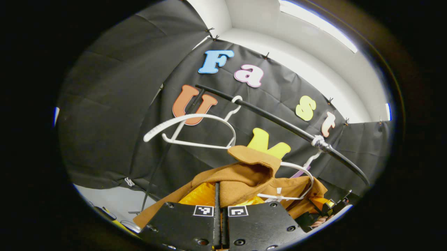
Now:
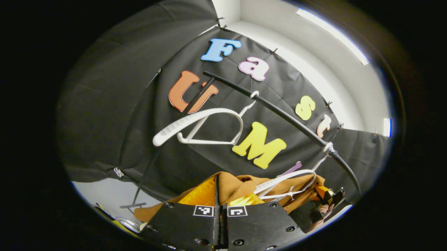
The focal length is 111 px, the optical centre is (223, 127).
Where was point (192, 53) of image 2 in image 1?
[190, 67]
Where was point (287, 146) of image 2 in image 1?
[291, 149]
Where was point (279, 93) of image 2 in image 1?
[276, 97]
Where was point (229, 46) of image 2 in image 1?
[223, 57]
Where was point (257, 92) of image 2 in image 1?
[239, 97]
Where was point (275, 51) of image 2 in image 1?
[267, 55]
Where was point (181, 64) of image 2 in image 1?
[181, 78]
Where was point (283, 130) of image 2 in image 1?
[285, 133]
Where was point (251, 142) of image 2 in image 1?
[254, 148]
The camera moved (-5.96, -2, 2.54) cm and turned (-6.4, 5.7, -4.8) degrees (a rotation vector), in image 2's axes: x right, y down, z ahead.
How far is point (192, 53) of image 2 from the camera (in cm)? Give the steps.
Match in image 1: (190, 67)
Lens distortion: too large to triangulate
Depth by eye ~ 61.0 cm
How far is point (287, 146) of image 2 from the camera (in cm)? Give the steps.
Match in image 1: (291, 149)
Lens distortion: too large to triangulate
Depth by eye ~ 67.9 cm
